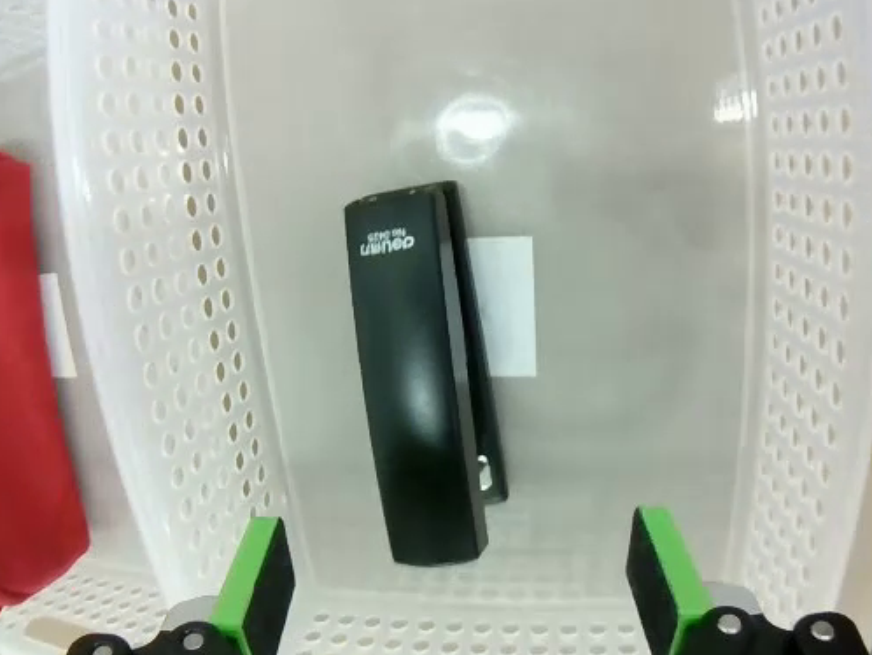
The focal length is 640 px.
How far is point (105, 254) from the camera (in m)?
0.163
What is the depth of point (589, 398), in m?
0.223
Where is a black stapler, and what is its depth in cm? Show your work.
Location: (424, 393)
Edges: (394, 191), (455, 562)
Span in pixels = sqrt((455 - 394)^2 + (562 - 191)^2) = 376 px
True span ≈ 11.1 cm
Distance from the camera = focal length * true span / span in pixels = 640 * 11.1 / 376 = 18.9 cm
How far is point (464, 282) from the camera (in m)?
0.212
